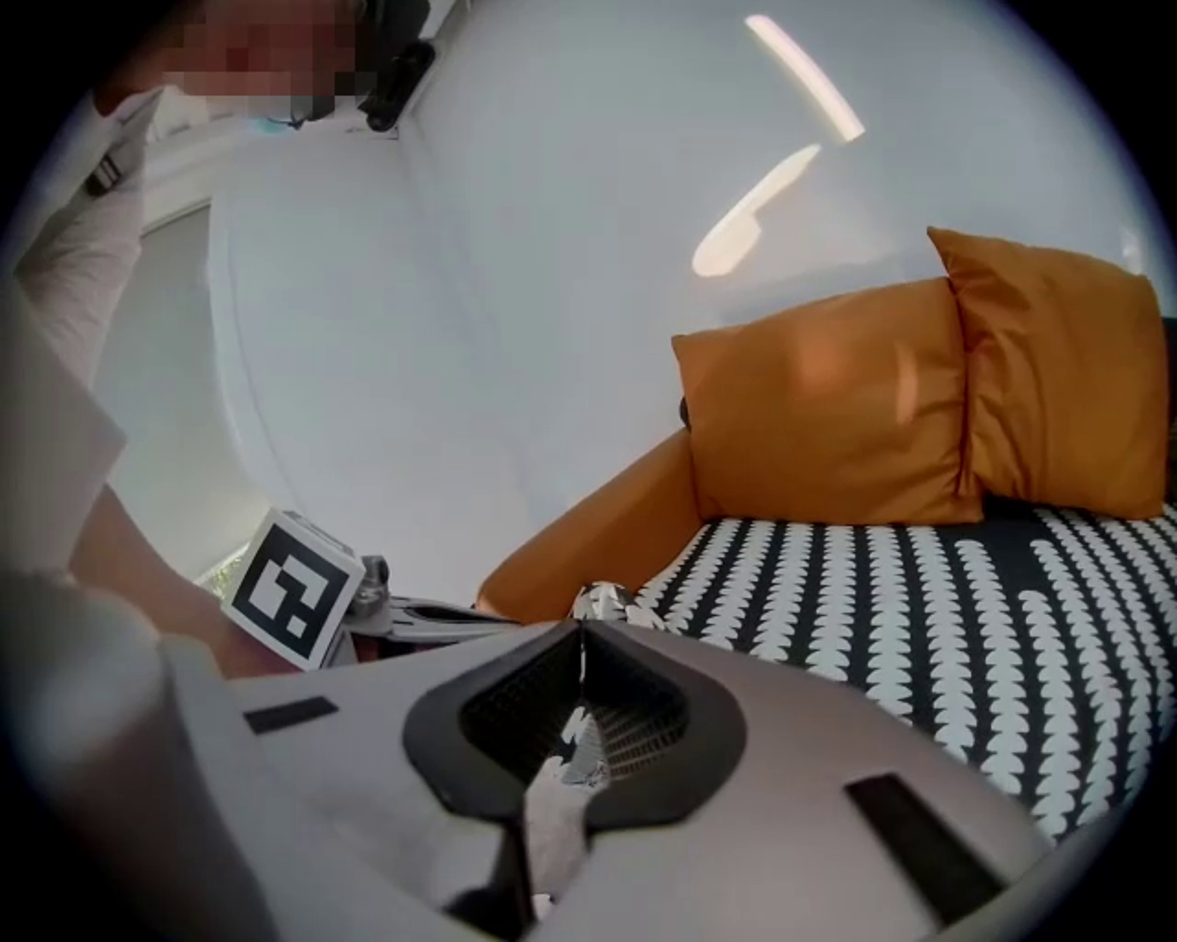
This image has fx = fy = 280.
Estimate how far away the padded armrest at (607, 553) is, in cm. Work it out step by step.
Physical size ~ 16.0 cm
Edges: (574, 508), (634, 590)
Size in the image = sqrt((634 - 574)**2 + (590 - 508)**2) = 102 px
Depth = focal length * physical size / size in the image = 280 * 16.0 / 102 = 43.9 cm
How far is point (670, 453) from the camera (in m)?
0.547
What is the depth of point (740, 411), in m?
0.420
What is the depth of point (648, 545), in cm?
44.5
